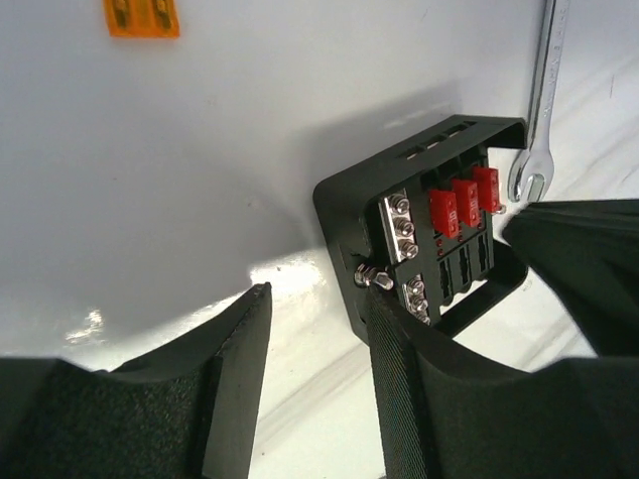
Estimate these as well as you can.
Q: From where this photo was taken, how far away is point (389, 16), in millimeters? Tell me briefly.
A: Depth: 149 millimetres.
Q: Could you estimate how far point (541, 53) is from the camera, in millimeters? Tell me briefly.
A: Roughly 197 millimetres.
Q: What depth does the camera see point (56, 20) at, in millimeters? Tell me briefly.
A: 101 millimetres or so.
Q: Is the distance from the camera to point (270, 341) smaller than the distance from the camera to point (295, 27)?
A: no
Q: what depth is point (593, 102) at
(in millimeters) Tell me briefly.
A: Somewhere near 237 millimetres.
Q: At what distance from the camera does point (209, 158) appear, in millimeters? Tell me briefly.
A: Roughly 132 millimetres from the viewpoint.
